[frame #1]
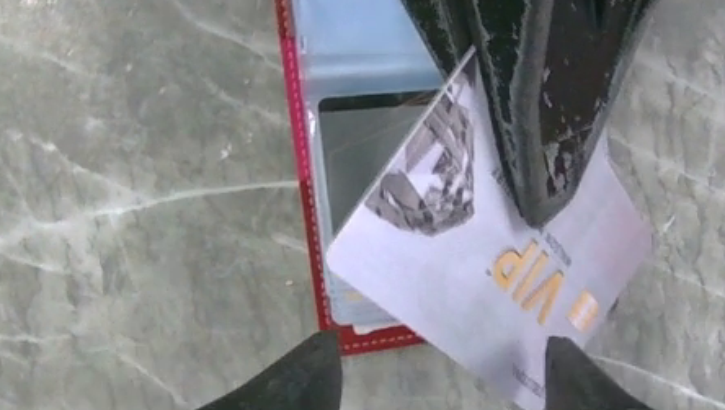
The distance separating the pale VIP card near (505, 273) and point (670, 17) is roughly 0.148 m.
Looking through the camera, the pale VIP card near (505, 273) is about 0.138 m away.
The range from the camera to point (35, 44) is 0.221 m.
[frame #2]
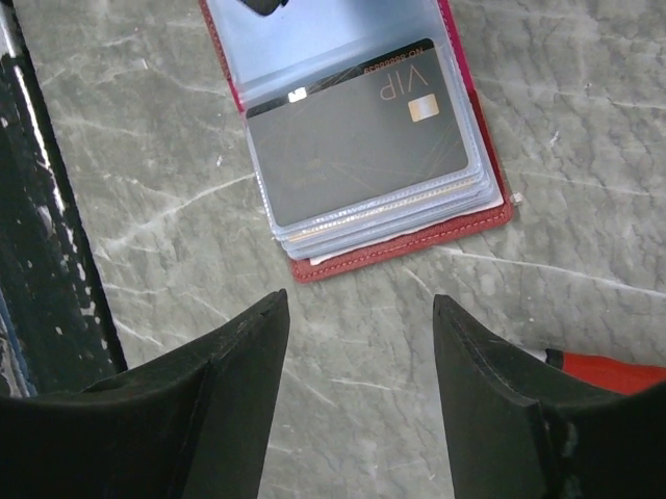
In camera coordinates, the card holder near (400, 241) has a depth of 0.199 m.
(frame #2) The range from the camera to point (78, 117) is 0.246 m.
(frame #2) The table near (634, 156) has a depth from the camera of 0.174 m.
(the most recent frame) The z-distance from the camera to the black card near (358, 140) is 0.185 m.
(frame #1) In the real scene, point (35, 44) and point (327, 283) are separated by 0.107 m, point to point.
